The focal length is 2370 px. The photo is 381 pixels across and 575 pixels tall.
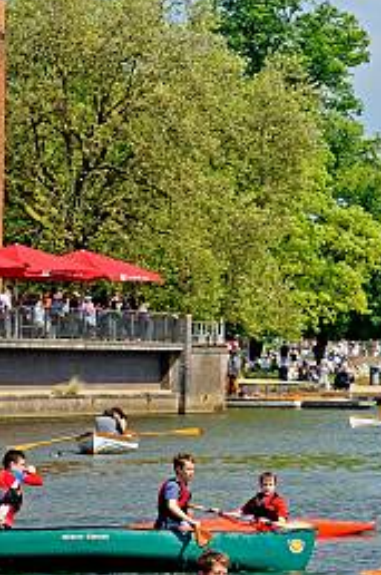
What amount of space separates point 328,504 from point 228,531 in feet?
46.6

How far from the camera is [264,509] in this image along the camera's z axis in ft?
131

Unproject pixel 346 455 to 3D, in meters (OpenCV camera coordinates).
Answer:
(4.67, 5.04, 71.09)

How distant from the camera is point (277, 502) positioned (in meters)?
40.1

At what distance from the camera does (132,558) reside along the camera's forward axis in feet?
124

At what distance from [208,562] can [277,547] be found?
37.1 feet

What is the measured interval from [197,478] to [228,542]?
19833 mm

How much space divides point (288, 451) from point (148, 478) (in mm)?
13143

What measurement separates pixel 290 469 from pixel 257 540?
997 inches

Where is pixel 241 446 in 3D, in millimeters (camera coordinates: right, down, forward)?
(1563, 4859, 72331)

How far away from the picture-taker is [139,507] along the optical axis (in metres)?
50.8

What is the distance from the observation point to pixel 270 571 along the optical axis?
3926 cm

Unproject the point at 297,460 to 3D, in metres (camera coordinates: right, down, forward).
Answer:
(3.05, 4.92, 67.59)

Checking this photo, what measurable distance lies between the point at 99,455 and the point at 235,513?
26012mm

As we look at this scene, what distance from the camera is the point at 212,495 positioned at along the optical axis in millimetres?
52979

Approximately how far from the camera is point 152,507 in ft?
165

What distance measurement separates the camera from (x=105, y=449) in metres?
66.7

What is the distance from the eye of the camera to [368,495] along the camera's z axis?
186 feet
